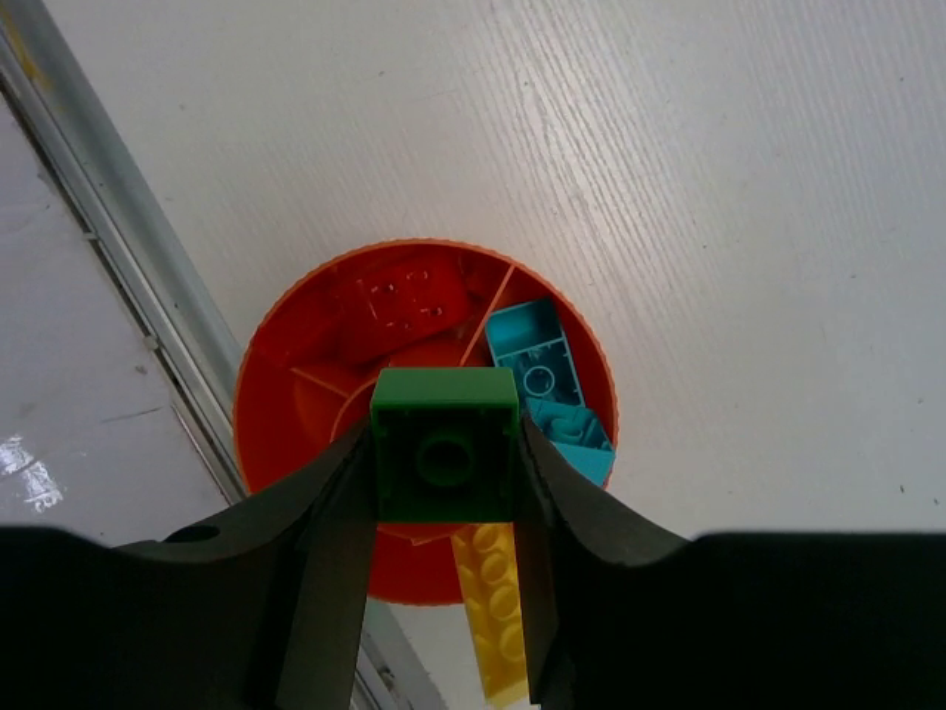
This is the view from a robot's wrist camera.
how long the red lego @ (411, 299) in real life
Report lengths in meters. -> 0.052
Grasp planning: width of the red lego @ (411, 299) in meters? -> 0.032
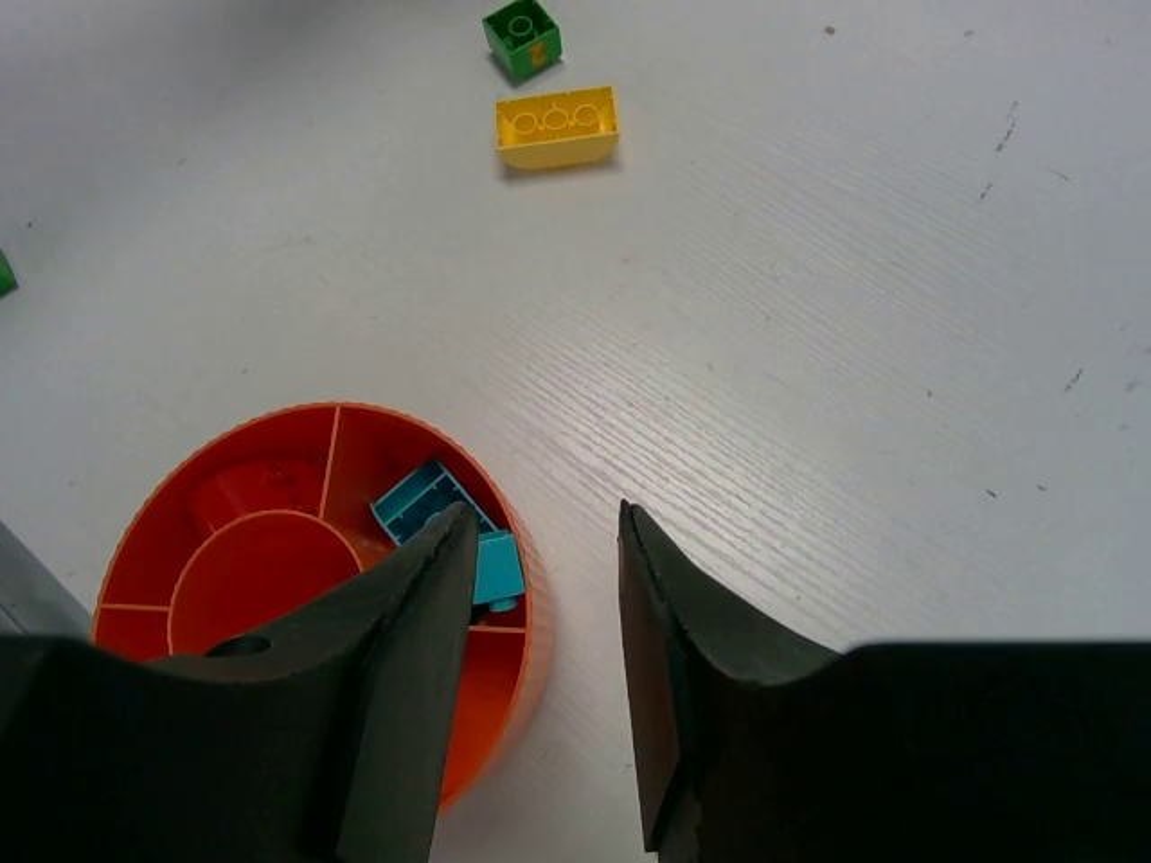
how long the yellow lego @ (553, 130) in real life
Report lengths in meters. -> 0.062
Grasp planning: width of the yellow lego @ (553, 130) in meters? -> 0.038
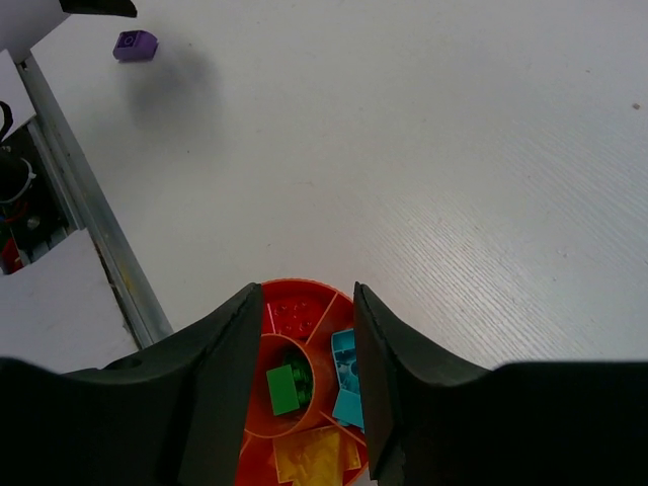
how long the green brick @ (285, 399) in real life
Report lengths in meters. -> 0.031
Grasp planning: width of the green brick @ (285, 399) in meters? -> 0.018
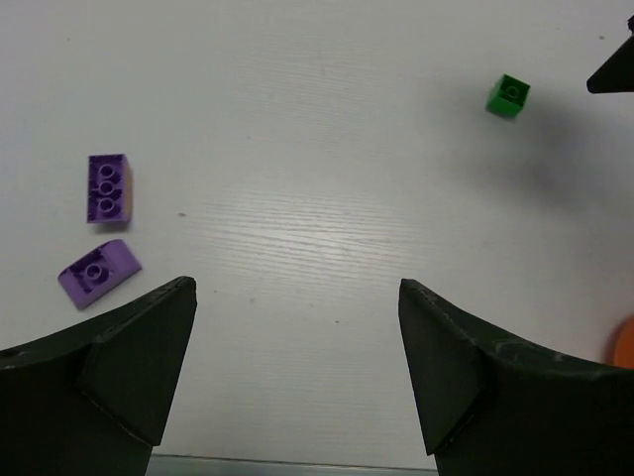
Grasp planning: width of the purple lego @ (109, 265) in meters? -> 0.035
